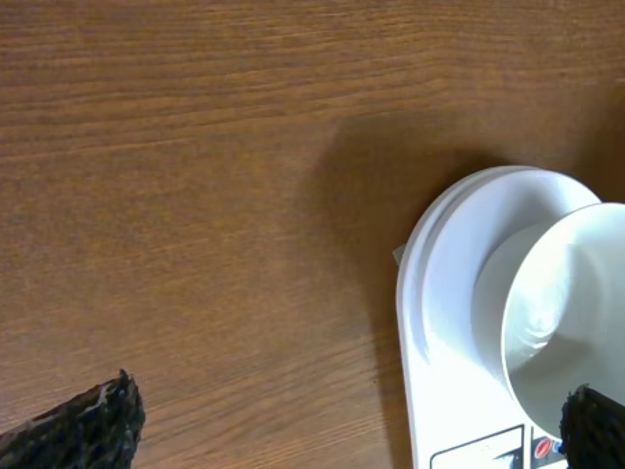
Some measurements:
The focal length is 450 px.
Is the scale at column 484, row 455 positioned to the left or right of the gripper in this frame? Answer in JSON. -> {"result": "right"}
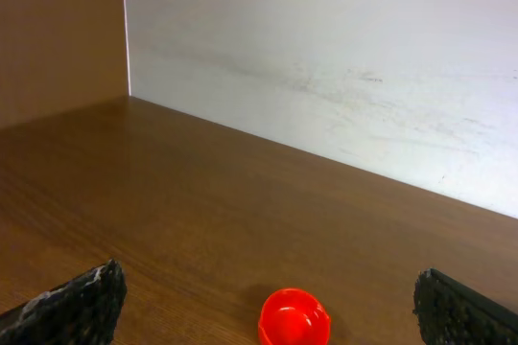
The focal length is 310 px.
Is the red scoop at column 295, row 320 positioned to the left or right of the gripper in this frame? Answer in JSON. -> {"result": "right"}
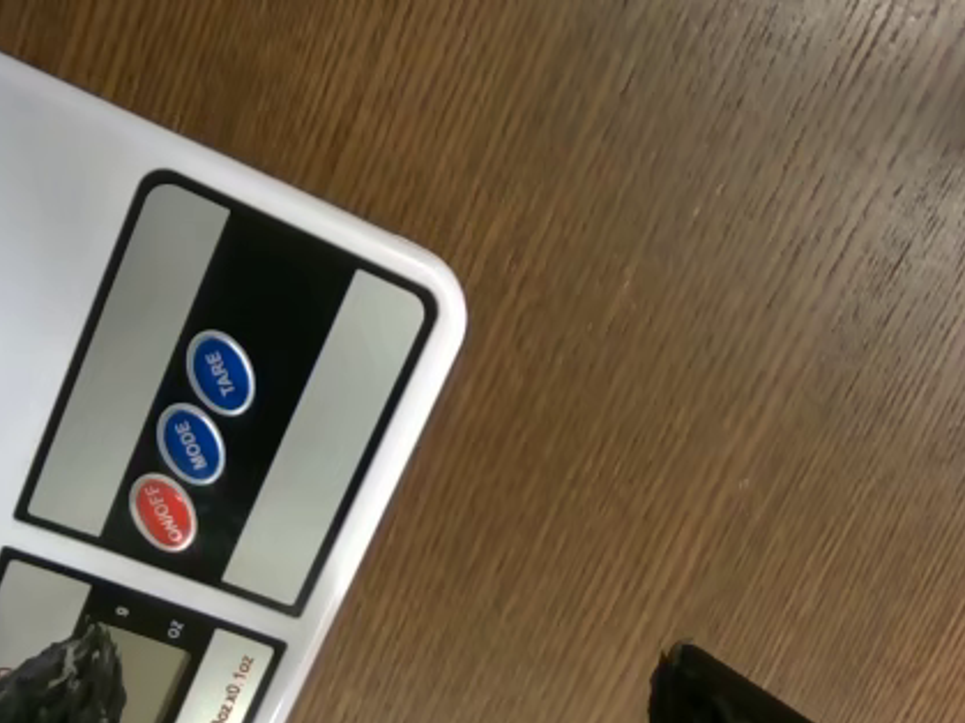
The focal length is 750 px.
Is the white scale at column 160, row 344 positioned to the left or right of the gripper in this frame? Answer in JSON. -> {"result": "left"}
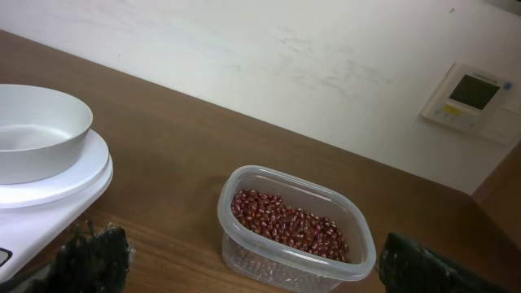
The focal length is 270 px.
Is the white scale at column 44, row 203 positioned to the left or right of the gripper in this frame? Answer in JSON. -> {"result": "left"}
